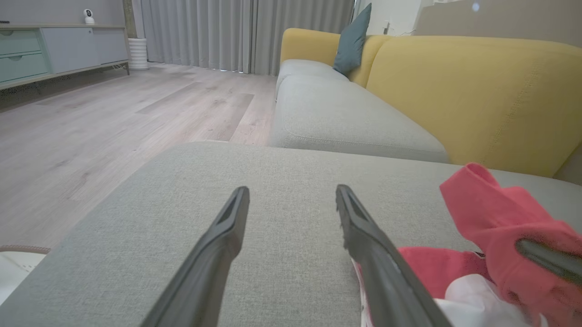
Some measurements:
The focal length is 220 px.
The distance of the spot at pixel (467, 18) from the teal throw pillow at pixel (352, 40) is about 0.81 m.
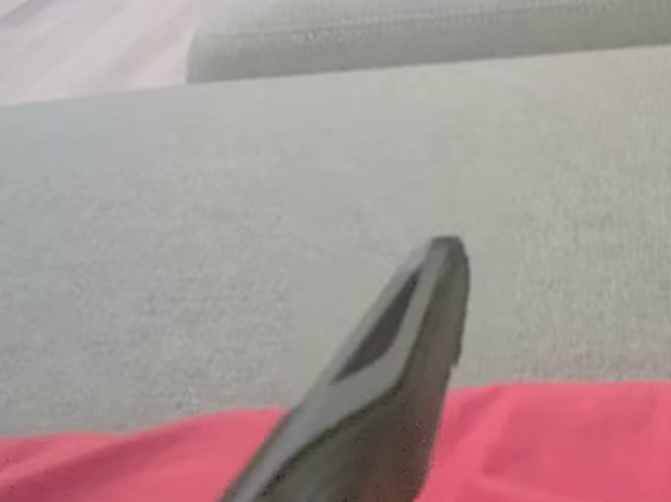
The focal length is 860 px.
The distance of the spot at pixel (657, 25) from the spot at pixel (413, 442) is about 0.57 m.
